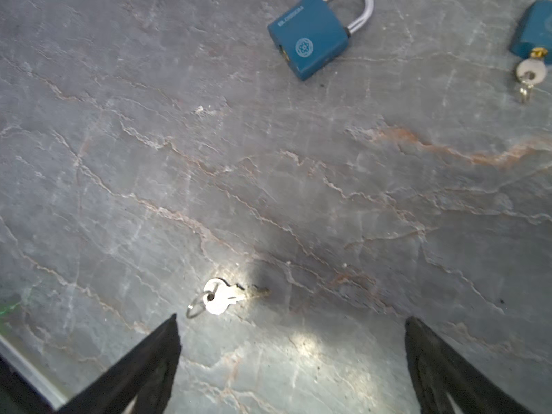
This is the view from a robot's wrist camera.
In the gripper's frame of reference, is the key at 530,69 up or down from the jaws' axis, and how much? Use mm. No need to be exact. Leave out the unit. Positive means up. 90
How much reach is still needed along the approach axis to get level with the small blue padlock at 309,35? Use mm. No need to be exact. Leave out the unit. 102
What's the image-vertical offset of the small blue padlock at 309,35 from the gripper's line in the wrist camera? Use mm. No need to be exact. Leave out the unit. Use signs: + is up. 107
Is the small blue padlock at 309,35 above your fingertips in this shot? yes
